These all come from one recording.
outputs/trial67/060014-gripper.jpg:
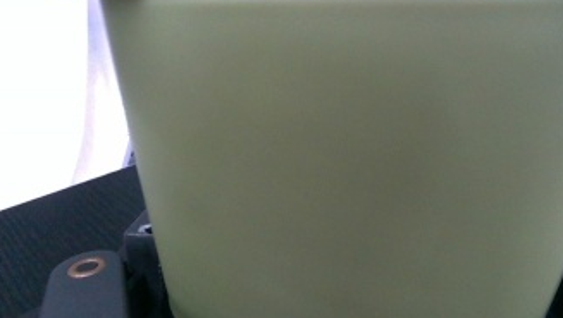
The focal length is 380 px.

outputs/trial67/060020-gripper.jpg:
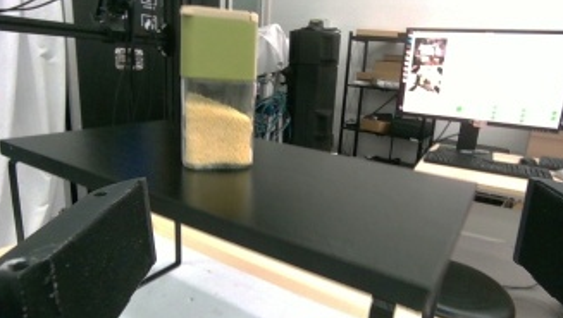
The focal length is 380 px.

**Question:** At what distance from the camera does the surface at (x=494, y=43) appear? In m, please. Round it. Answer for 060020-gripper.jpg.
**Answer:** ~1.4 m

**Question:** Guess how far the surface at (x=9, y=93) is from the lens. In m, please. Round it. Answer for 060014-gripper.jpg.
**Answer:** ~1.4 m

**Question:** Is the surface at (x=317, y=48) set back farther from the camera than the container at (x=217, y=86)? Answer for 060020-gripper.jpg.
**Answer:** yes

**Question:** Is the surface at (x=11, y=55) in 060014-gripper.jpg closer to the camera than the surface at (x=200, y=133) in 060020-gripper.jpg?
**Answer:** no

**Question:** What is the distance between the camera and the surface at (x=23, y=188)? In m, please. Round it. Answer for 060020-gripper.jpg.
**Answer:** ~1.6 m

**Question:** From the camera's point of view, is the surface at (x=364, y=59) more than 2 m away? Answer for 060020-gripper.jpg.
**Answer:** yes

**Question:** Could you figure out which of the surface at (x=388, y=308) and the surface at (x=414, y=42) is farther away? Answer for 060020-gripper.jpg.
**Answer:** the surface at (x=414, y=42)

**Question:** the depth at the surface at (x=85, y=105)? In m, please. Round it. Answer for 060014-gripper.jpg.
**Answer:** ~1.5 m

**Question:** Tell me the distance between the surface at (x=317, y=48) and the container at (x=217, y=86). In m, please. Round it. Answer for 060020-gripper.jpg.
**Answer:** ~2.2 m

